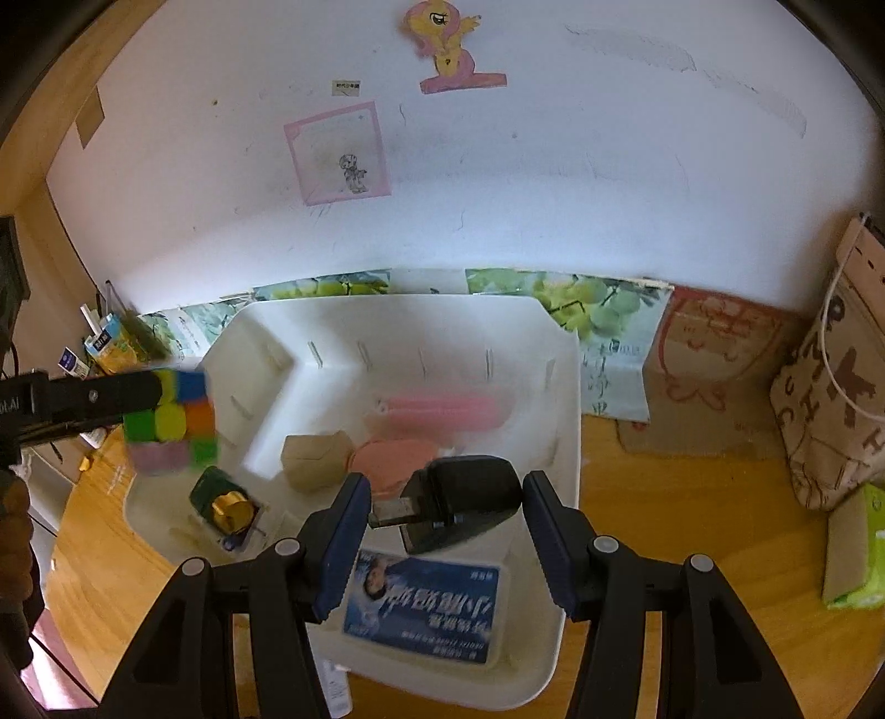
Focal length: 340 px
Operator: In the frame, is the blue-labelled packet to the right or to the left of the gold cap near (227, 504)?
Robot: Right.
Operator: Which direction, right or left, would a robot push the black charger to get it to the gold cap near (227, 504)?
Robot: Left.
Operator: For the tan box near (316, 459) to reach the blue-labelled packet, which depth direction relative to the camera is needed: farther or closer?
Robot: Closer.
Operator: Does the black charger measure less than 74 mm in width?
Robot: Yes.
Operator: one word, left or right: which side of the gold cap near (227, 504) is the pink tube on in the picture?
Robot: Right.
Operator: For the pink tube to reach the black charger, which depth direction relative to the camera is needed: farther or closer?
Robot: Closer.
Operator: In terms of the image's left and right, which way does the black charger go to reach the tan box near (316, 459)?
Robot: Left.
